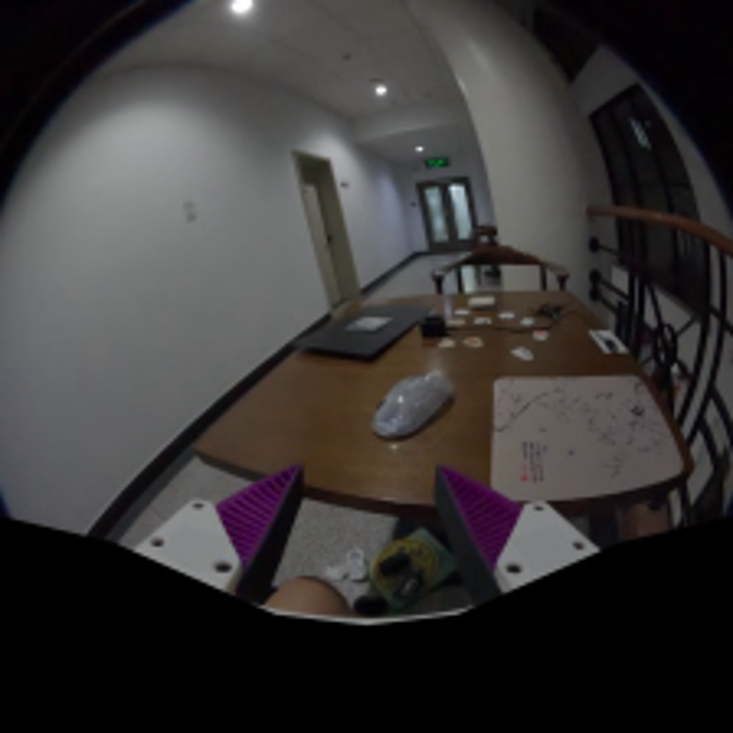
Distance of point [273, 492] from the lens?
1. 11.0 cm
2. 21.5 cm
1
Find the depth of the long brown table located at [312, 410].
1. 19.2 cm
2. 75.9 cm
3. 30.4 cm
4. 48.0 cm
3
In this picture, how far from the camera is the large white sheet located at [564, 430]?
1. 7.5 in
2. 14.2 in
1
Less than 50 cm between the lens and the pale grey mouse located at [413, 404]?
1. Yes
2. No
1
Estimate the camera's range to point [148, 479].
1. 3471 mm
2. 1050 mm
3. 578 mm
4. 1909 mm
2
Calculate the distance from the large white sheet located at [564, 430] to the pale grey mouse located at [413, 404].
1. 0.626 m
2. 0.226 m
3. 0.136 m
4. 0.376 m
3
